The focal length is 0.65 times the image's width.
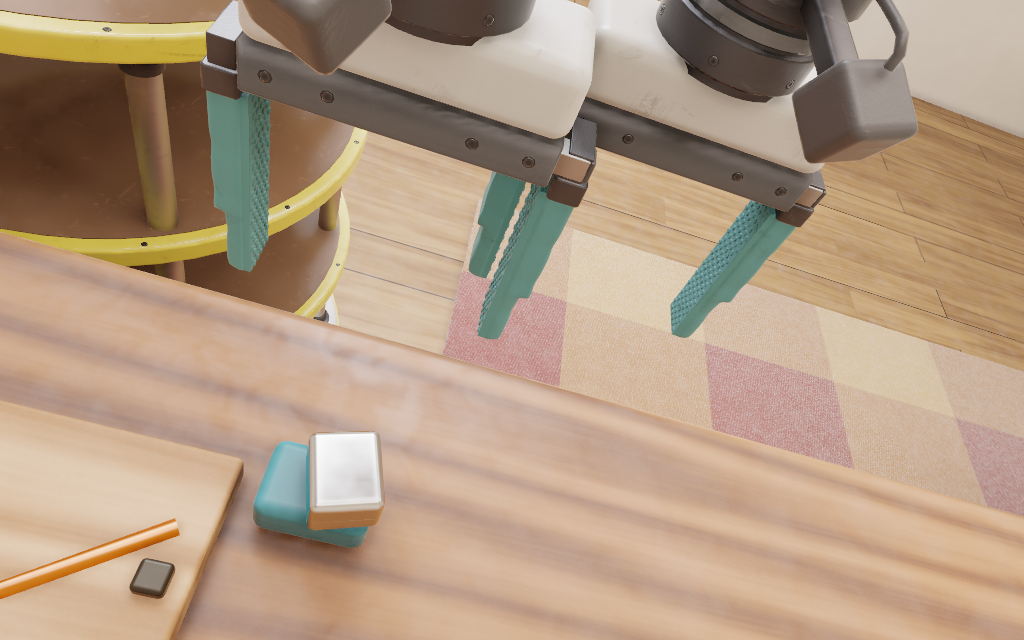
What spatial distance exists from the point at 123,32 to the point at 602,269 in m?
1.430

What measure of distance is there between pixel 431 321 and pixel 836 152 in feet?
4.525

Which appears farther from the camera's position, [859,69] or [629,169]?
[629,169]

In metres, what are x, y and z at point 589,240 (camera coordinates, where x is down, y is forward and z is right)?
(-0.221, 1.865, 0.216)

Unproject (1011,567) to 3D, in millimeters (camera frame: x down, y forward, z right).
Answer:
(213, 577, 430)

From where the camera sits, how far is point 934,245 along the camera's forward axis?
2.434 m

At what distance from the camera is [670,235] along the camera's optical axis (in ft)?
6.585

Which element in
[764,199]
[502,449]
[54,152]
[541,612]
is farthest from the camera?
[54,152]

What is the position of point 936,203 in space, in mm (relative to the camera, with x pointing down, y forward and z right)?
(-458, 2636, 1669)

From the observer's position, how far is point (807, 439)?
65.15 inches

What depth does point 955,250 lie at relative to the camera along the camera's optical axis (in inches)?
96.74

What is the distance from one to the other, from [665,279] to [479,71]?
67.23 inches

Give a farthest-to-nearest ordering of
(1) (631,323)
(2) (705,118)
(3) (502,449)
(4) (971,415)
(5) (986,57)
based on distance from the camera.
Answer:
1. (5) (986,57)
2. (4) (971,415)
3. (1) (631,323)
4. (3) (502,449)
5. (2) (705,118)

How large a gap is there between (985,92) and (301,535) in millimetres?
3838

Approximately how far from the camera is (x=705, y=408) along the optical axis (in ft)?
5.305

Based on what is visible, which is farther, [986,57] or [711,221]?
[986,57]

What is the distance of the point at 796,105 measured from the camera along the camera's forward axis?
0.672 ft

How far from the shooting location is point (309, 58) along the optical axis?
14.4 centimetres

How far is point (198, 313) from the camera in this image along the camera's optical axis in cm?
49.3

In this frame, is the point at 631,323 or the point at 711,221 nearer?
the point at 631,323

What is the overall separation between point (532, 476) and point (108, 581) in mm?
268

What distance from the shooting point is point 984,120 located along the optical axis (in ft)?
10.764

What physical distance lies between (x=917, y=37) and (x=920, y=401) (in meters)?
2.014
